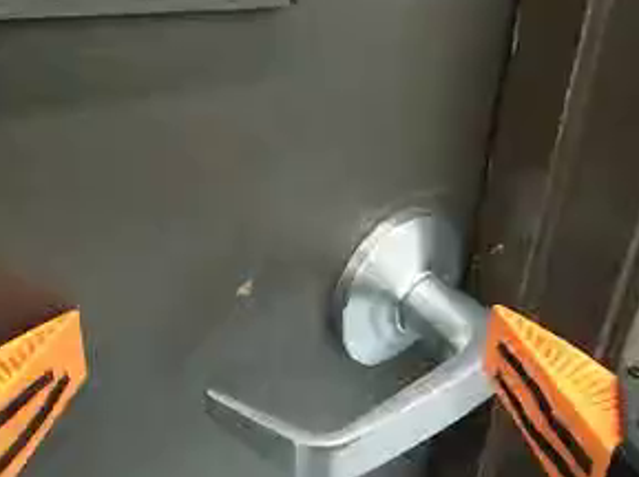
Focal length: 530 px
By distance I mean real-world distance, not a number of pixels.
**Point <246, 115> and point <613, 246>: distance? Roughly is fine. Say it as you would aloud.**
Nineteen centimetres.

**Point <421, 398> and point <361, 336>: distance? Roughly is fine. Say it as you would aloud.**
Seven centimetres.

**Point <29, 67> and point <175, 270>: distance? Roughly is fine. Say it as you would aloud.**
Nine centimetres.

